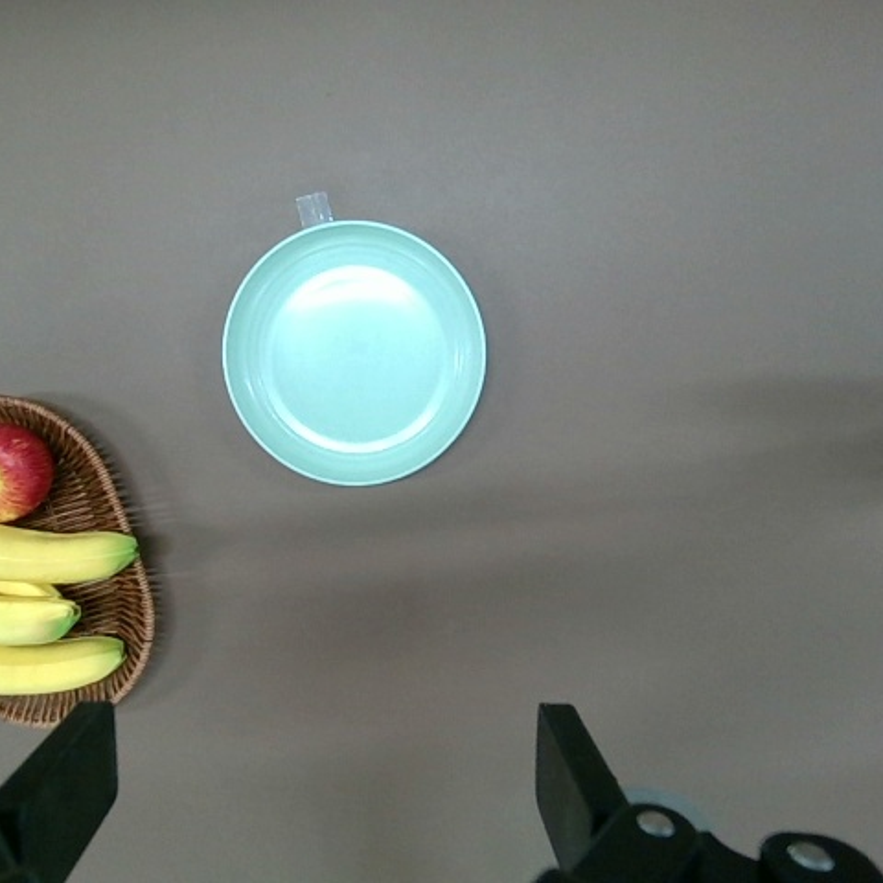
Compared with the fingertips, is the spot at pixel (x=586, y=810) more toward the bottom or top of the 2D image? Bottom.
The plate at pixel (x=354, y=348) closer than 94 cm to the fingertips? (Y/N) Y.
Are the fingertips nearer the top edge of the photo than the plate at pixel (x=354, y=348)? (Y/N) N.
